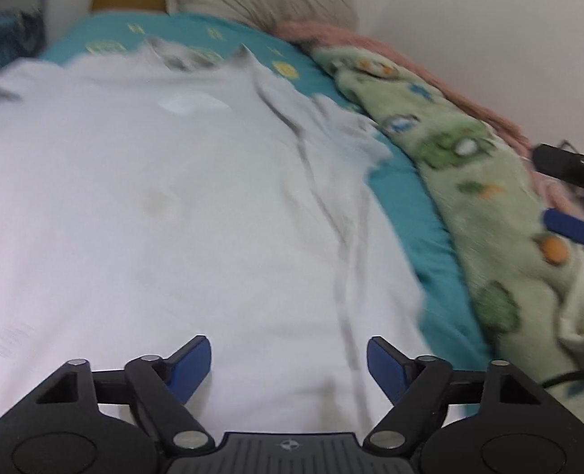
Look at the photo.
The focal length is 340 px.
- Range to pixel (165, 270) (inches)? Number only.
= 9.1
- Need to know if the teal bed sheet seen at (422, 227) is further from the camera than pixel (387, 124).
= nope
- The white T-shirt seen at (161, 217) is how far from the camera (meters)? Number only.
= 0.259
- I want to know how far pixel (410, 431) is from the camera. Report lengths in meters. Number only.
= 0.060
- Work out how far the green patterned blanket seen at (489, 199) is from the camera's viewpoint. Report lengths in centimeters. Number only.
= 42.8
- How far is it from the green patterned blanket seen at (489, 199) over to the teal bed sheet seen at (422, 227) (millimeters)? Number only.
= 113
